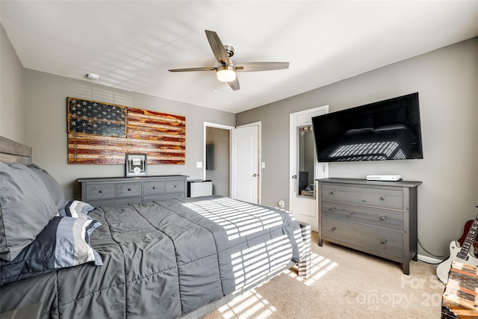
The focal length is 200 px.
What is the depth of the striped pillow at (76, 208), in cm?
175.0
